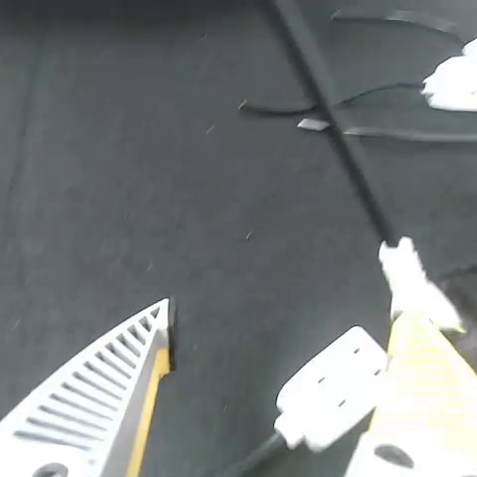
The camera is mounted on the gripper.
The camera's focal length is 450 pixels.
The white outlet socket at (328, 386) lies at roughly 20.7 centimeters from the camera.
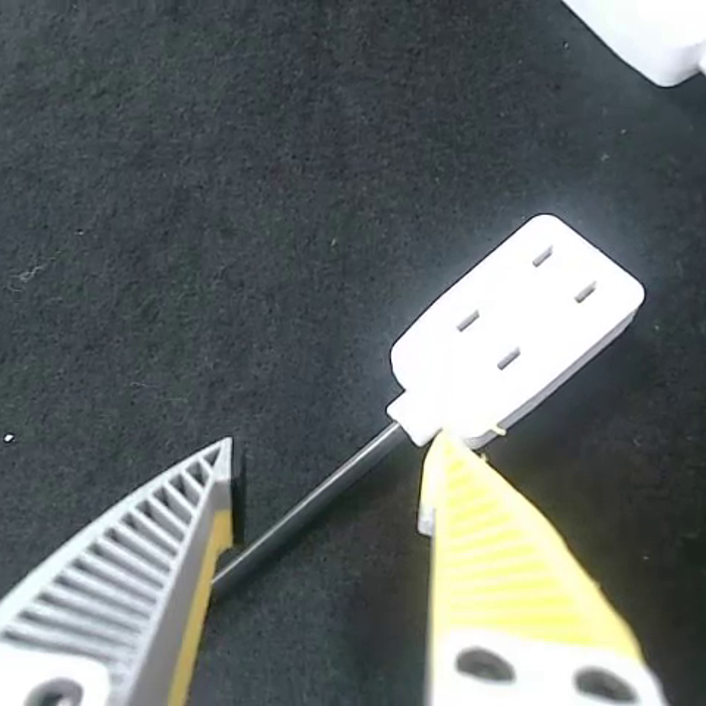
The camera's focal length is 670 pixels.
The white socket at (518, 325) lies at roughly 14.2 centimeters from the camera.
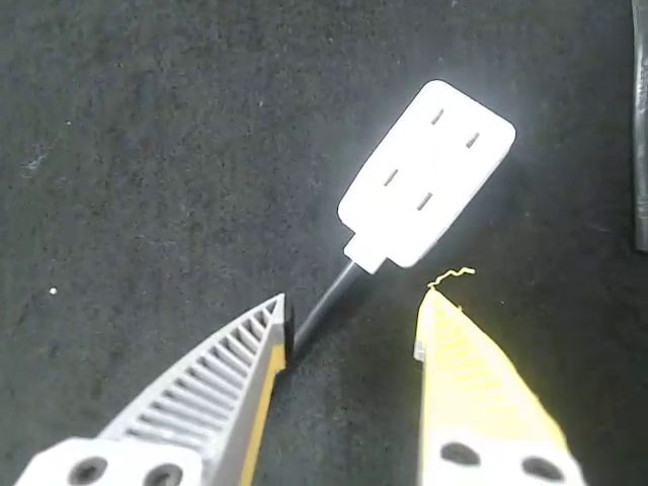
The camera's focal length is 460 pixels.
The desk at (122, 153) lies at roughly 17.2 centimeters from the camera.
